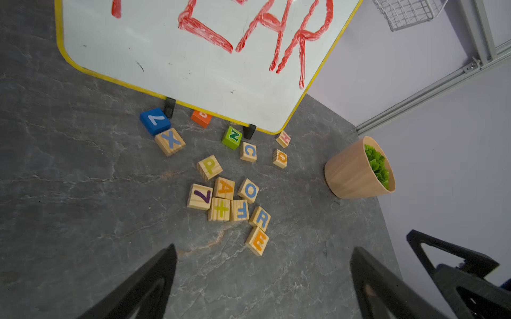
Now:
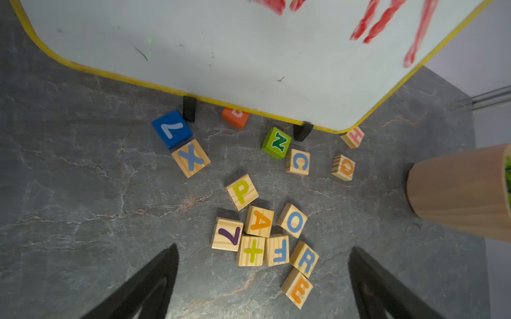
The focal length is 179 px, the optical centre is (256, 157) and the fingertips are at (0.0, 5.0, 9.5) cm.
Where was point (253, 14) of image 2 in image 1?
[215, 51]
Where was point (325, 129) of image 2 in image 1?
[264, 130]
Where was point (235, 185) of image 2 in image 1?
[205, 161]
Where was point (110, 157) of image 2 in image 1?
[104, 136]
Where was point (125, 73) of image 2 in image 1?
[122, 79]
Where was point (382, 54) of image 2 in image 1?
[287, 81]
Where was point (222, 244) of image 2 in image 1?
[197, 202]
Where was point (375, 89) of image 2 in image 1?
[288, 102]
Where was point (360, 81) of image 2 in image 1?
[279, 96]
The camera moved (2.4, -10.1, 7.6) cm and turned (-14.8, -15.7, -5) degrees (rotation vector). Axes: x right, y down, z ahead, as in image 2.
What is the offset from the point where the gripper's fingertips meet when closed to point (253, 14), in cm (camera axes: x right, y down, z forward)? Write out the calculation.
Match in image 1: (215, 51)
Lens distortion: small, but non-square pixels can throw off triangulation
Depth ≈ 14.7 cm
Right of the camera ≈ -0.2 cm
Down from the camera ≈ -11.0 cm
From the fingertips = (right, down, depth) - fingertips = (-0.2, -11.0, 14.7) - (0.0, 5.0, 9.5) = (-0.2, -16.0, 5.2) cm
Would closing now pinch that exact spot? no
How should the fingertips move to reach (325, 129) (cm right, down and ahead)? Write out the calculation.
Match in image 1: (264, 130)
Lens distortion: small
Corrected for the turn = (264, 130) rotated by (14.8, 15.7, 5) degrees = (323, 80)
Disparity in y = 80 - 129 = -49 px
Pixels from centre = 80 - 157 = -77 px
Depth = (focal length × move down - pixels from centre × move ahead) / disparity = (179 × (-10.1) - (-77) × 7.6) / (-49) = (-1807.9 - (-585.2)) / (-49) = -1222.7 / (-49) = 25.0 cm
Right of the camera ≈ 9.6 cm
Down from the camera ≈ -3.6 cm
From the fingertips = (right, down, depth) - fingertips = (9.6, -3.6, 25.0) - (0.0, 5.0, 9.5) = (9.6, -8.6, 15.5) cm
Would closing now pinch that exact spot? no
